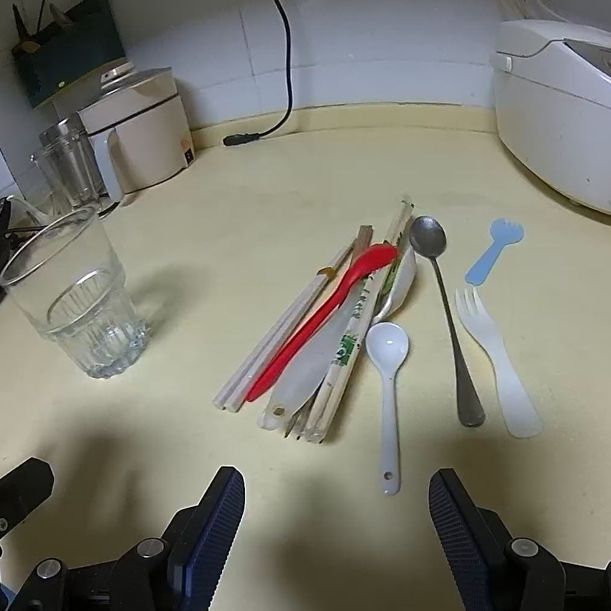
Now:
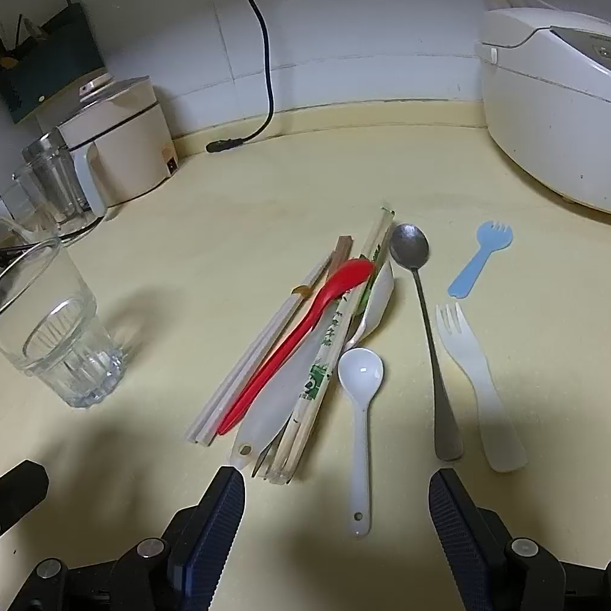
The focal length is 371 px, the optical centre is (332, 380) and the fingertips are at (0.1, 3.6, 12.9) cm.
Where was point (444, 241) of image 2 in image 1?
[460, 234]
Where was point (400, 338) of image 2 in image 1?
[421, 317]
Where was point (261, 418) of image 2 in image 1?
[293, 382]
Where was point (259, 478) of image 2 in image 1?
[292, 437]
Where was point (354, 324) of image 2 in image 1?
[380, 301]
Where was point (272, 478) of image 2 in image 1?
[306, 436]
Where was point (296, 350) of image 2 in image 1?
[324, 323]
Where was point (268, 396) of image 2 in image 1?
[299, 364]
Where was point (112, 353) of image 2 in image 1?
[136, 325]
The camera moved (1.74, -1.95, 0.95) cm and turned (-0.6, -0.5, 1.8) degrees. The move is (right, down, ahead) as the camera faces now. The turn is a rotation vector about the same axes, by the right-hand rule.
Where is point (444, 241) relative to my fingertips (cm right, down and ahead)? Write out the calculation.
Same point in image 1: (460, 234)
Lens distortion: too large to triangulate
Estimated depth: about 27.4 cm
Right of the camera: about 9.0 cm
Down from the camera: about -11.2 cm
From the fingertips = (right, down, depth) - fingertips = (9.0, -11.2, 27.4) - (0.1, 3.6, 12.9) = (8.9, -14.8, 14.5) cm
Between the fingers? no
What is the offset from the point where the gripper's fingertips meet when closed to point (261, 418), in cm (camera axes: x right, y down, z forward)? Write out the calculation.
Same point in image 1: (293, 382)
Lens distortion: small
Without the rotation = (293, 382) rotated by (0.6, 0.5, -1.8) degrees = (296, 379)
Parallax in y = 379 - 418 = -39 px
Pixels from centre = 379 - 380 = -1 px
Depth = (focal length * move down - pixels from centre * move ahead) / parallax = (371 * (-1.95) - (-1) * 0.95) / (-39) = (-723.45 - (-0.95)) / (-39) = -722.5 / (-39) = 18.5 cm
Right of the camera = (x - centre x) * depth / focal length = (261 - 332) * 18.5 / 371 = -3.5 cm
Down from the camera = (y - centre y) * depth / focal length = (418 - 380) * 18.5 / 371 = 1.9 cm
From the fingertips = (right, down, depth) - fingertips = (-3.5, 1.9, 18.5) - (0.1, 3.6, 12.9) = (-3.6, -1.7, 5.6) cm
Between the fingers? no
